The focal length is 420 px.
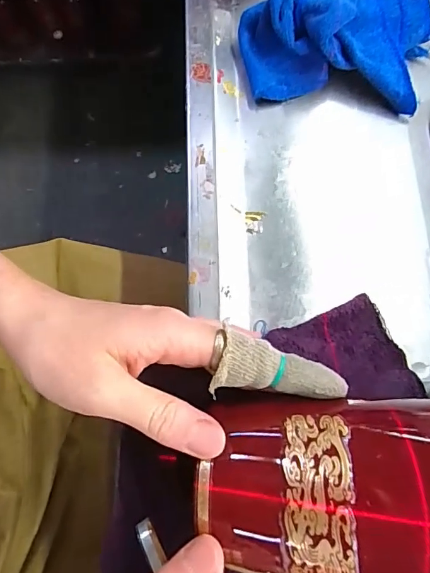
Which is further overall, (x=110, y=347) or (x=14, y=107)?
(x=14, y=107)

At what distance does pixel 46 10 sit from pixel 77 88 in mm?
259

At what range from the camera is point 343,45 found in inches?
12.76

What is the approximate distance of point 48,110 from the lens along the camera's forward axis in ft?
3.994

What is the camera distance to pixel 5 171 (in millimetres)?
1048

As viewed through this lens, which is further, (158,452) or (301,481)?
(158,452)

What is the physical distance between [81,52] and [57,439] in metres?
1.038

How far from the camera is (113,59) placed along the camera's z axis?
107.7 cm

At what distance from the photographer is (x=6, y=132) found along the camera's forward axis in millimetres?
1266

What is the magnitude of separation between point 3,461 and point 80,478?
0.266ft

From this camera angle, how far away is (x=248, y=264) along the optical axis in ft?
1.044

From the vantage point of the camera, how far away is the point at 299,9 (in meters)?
0.312

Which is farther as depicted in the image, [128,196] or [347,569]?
[128,196]

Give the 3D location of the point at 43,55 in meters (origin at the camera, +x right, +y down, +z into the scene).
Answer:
(-0.461, -0.621, 1.039)

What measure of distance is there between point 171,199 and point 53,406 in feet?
2.591

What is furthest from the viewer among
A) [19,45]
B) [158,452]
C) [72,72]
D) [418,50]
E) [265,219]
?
[72,72]

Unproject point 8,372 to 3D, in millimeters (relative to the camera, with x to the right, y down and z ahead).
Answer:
(-169, 69, 335)

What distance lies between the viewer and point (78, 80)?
113.3cm

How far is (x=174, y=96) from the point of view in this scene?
48.06 inches

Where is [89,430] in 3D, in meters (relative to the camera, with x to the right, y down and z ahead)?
(-0.121, 0.137, 0.405)

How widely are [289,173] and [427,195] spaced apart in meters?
0.112

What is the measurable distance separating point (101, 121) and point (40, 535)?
3.938 ft

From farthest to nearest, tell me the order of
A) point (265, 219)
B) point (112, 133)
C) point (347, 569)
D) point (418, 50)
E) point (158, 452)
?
point (112, 133)
point (418, 50)
point (265, 219)
point (158, 452)
point (347, 569)
